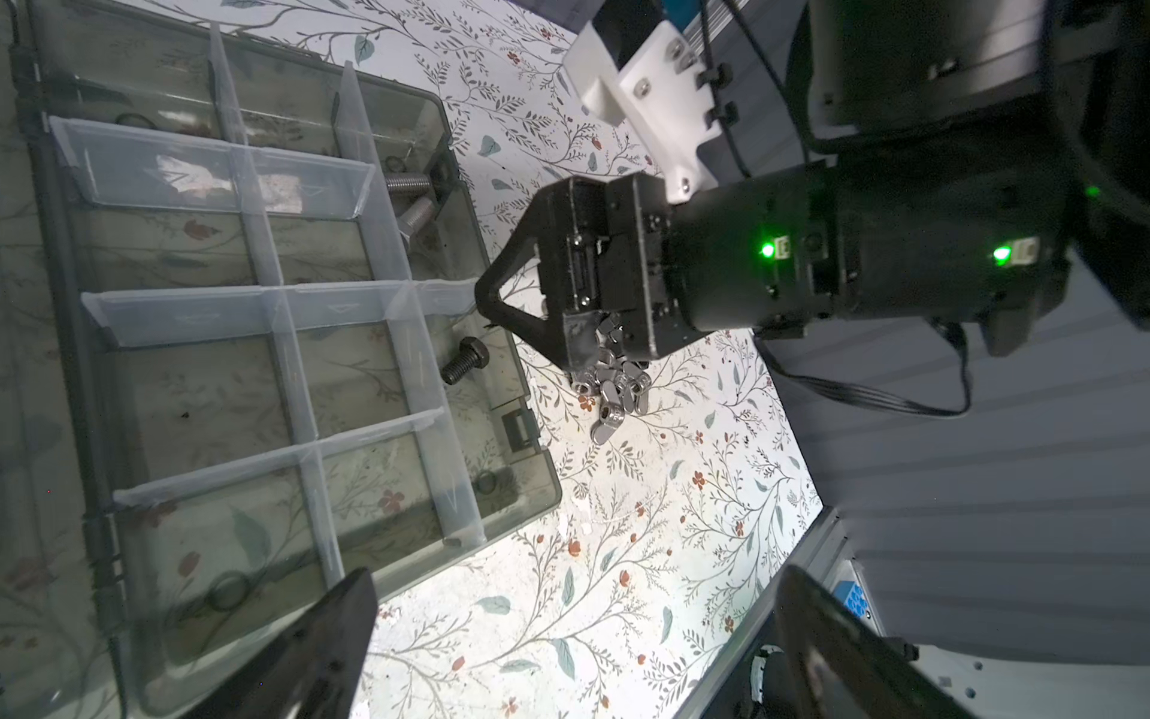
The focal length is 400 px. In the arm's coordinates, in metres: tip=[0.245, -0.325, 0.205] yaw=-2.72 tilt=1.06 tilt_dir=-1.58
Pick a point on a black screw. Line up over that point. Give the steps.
Black screw: pixel (473, 355)
Going straight down, the gripper lands at: (395, 583)
Offset right in the image: about 0.036 m
Offset up in the image: about 0.135 m
Image right, in the arm's axes = (cos(yaw), sin(yaw)) = (cos(-2.72), sin(-2.72)) = (-0.912, -0.409)
Image up, in the arm's axes = (-sin(yaw), cos(yaw)) = (0.409, -0.912)
Move = offset right * image right + offset up * image up = 0.036 * (-0.912, -0.409) + 0.135 * (0.409, -0.912) = (0.022, -0.138) m
Goal = tip + move = (0.245, -0.325) + (0.022, -0.138) = (0.267, -0.463) m
Distance to move = sqrt(0.022^2 + (-0.138)^2) = 0.140 m
Already lined up (within 0.02 m)? 0.140 >= 0.02, so no
